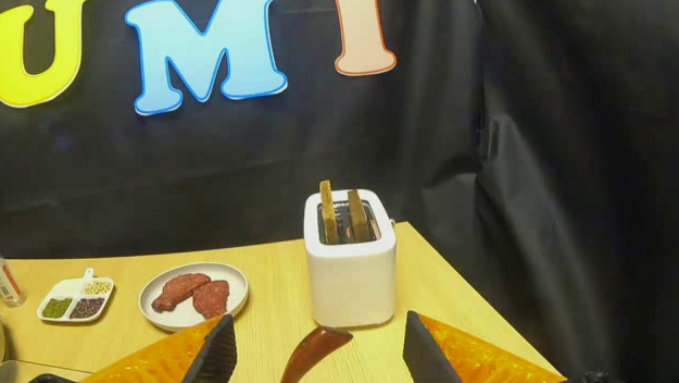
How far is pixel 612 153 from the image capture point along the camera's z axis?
573 mm

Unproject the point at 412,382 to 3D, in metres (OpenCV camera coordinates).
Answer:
(0.094, 0.269, 0.368)

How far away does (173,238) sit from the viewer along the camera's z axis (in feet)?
2.567

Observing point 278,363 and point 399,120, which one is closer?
point 278,363

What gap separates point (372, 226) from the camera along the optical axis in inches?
19.60

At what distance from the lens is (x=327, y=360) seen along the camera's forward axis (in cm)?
42.1

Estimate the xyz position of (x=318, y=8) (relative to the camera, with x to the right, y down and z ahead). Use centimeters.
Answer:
(-4.4, -51.1, 75.2)

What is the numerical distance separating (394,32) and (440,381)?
930 millimetres

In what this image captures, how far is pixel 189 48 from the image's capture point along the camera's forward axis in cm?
67.6

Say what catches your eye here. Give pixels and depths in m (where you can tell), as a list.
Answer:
- clear bowl [7, 381]
- white toaster [349, 261]: 0.439 m
- brown wooden spoon [294, 370]: 0.255 m

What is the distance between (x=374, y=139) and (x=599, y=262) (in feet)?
2.207

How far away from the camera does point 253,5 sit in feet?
2.281

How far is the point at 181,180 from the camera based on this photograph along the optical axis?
2.479ft

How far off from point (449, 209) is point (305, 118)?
1.603 feet

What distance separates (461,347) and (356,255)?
329 millimetres

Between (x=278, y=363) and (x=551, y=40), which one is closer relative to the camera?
(x=278, y=363)

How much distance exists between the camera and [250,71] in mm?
736

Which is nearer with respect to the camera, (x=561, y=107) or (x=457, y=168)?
(x=561, y=107)
